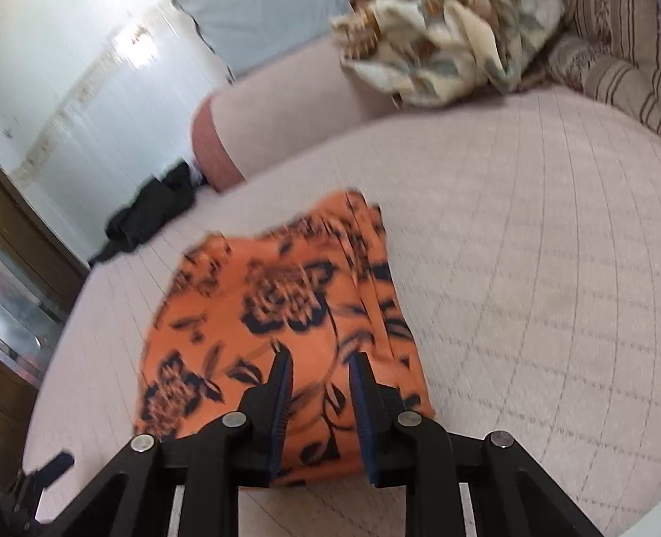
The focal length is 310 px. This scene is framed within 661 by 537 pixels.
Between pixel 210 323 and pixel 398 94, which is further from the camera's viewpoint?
pixel 398 94

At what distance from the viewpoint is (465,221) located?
268 millimetres

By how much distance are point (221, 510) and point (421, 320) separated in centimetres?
19.5

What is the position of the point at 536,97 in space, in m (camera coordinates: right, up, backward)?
(0.356, 0.295, -0.372)

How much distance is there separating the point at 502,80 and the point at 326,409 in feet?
1.587

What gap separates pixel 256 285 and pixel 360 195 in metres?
0.140

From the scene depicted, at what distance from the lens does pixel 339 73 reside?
546 mm

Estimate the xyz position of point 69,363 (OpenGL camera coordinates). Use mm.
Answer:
(-540, -195, -437)

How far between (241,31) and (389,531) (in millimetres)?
920

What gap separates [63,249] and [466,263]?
1412 millimetres

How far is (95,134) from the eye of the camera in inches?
30.46

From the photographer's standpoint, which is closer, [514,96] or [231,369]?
[231,369]

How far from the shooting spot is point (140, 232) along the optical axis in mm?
609

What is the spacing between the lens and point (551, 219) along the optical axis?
219 millimetres

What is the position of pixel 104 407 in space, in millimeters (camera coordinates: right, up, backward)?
(-301, -184, -293)

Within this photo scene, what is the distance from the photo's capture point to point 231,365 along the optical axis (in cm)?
18.0

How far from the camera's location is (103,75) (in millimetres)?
643

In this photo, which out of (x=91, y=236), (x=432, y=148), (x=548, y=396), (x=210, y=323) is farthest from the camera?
(x=91, y=236)

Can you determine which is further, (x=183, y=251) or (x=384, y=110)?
(x=384, y=110)

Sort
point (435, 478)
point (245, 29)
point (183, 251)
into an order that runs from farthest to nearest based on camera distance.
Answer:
point (245, 29), point (183, 251), point (435, 478)

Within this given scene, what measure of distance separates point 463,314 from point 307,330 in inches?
4.39

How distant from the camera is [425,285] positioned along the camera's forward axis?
0.781 ft

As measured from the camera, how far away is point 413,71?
1.443ft
